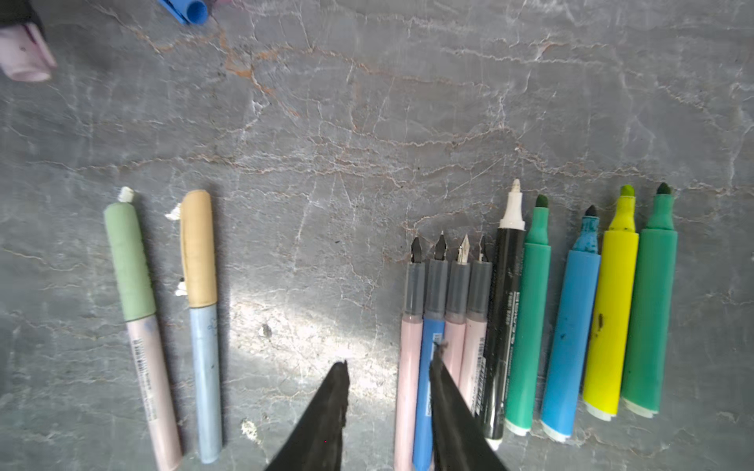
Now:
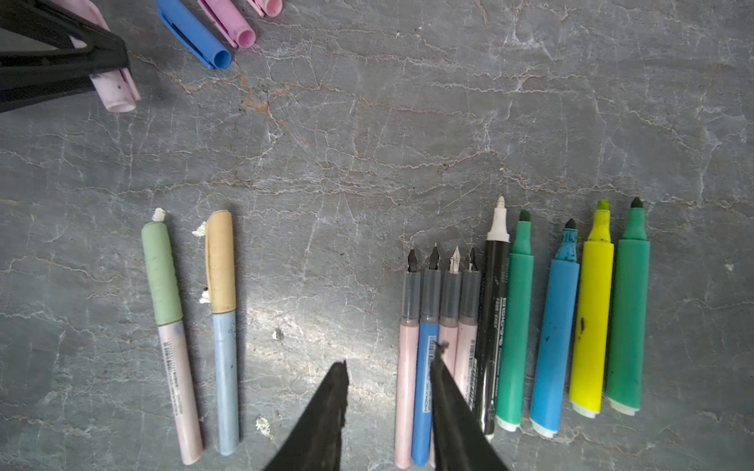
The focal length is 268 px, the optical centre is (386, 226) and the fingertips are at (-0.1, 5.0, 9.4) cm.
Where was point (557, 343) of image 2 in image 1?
[573, 341]
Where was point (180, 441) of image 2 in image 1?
[155, 448]
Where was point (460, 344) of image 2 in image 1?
[467, 342]
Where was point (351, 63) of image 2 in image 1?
[348, 22]
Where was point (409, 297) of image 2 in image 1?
[412, 290]
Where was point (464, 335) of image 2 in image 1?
[473, 332]
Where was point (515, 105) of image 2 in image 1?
[534, 76]
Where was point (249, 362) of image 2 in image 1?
[233, 361]
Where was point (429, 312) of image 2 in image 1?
[434, 307]
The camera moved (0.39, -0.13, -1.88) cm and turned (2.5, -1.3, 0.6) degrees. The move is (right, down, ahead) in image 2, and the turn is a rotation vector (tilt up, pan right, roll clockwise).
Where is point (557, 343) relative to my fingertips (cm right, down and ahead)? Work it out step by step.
Match in image 1: (573, 341)
Lens distortion: small
Without the rotation = (573, 341) rotated by (-2.5, 1.3, -0.6) degrees = (587, 355)
Parallax in x = 587 - 557 = 30 px
Pixels from centre = 587 - 386 = 201 px
Depth = (focal length * move right - pixels from centre * move ahead) / parallax = (268 * 0.39 - 201 * (-1.88)) / 30 = (104.52 - (-377.88)) / 30 = 482.4 / 30 = 16.1 cm
Right of the camera ≈ 10.3 cm
Down from the camera ≈ 6.6 cm
From the fingertips = (right, down, depth) - fingertips = (10.3, 6.6, 16.1) - (-0.1, 5.0, 9.4) = (10.4, 1.6, 6.7) cm
Between the fingers? no
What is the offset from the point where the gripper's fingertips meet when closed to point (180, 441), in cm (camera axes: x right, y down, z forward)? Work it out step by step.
Match in image 1: (155, 448)
Lens distortion: small
Without the rotation = (155, 448) rotated by (-2.5, 1.3, -0.6) degrees = (159, 466)
Parallax in y = 466 - 441 = 25 px
Pixels from centre = 466 - 226 = 240 px
Depth = (focal length * move down - pixels from centre * move ahead) / parallax = (268 * (-0.13) - 240 * (-1.88)) / 25 = (-34.84 - (-451.2)) / 25 = 416.36 / 25 = 16.7 cm
Right of the camera ≈ -12.9 cm
Down from the camera ≈ 12.6 cm
From the fingertips = (right, down, depth) - fingertips = (-12.9, 12.6, 16.7) - (-0.1, 5.0, 9.4) = (-12.8, 7.6, 7.3) cm
Between the fingers? no
